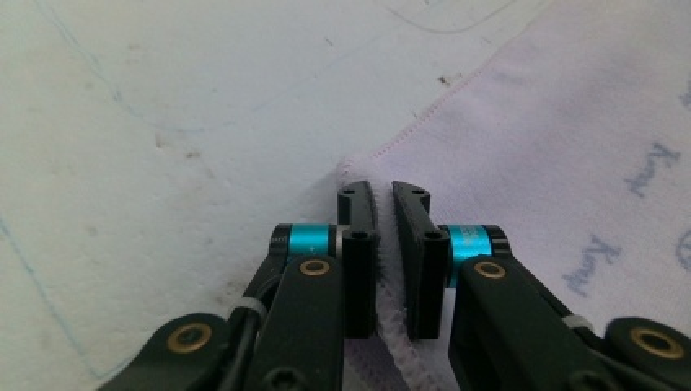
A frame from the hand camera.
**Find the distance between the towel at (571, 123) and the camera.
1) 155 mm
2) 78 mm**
1

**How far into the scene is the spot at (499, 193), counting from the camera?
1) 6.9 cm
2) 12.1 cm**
2

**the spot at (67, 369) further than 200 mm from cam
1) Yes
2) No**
2

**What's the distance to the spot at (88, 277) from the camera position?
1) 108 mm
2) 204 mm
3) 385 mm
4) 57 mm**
1

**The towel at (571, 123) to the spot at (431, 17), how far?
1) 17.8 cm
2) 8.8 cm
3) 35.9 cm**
2

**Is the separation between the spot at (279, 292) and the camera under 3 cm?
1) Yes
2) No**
2

